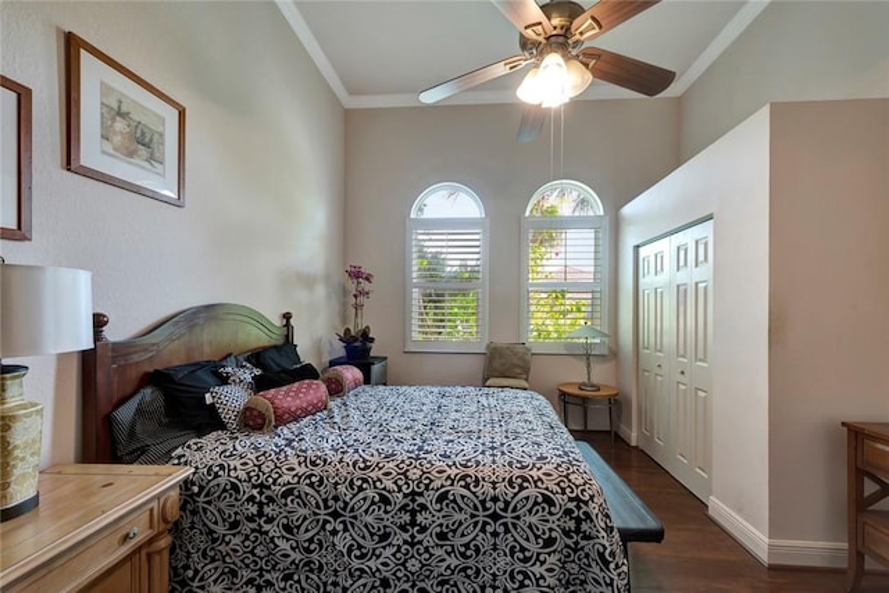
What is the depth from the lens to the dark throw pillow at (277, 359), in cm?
270.7
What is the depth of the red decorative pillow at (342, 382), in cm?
271.7
